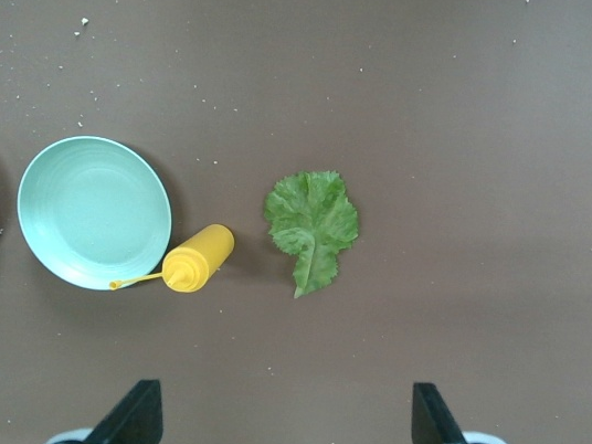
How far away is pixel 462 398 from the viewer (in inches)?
23.06

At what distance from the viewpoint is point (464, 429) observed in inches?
23.39

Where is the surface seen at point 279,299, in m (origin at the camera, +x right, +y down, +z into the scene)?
(-0.021, 0.106, 0.581)

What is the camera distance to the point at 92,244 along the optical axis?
1.911ft

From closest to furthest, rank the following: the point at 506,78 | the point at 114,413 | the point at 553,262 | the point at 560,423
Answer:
the point at 114,413 < the point at 506,78 < the point at 553,262 < the point at 560,423

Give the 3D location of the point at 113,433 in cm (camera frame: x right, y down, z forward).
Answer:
(-5.0, 5.8, 11.6)

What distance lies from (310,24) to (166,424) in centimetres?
58.6

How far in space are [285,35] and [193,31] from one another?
0.365ft

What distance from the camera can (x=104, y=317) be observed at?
0.606 m

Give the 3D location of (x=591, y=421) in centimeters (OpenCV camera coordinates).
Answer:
(42.5, 28.7, 57.7)

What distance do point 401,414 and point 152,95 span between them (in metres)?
0.548

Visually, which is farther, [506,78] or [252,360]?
[252,360]

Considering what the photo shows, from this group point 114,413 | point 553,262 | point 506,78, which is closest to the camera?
point 114,413

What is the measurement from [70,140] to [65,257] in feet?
0.512

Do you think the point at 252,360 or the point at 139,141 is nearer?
the point at 139,141

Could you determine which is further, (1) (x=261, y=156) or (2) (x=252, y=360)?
(2) (x=252, y=360)

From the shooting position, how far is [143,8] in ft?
1.741

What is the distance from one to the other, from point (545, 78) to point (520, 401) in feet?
1.434

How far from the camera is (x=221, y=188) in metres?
0.561

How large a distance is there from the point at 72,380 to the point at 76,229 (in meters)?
0.229

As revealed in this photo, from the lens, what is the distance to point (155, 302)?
596mm

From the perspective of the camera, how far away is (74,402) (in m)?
0.634

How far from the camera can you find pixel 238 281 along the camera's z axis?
22.88 inches
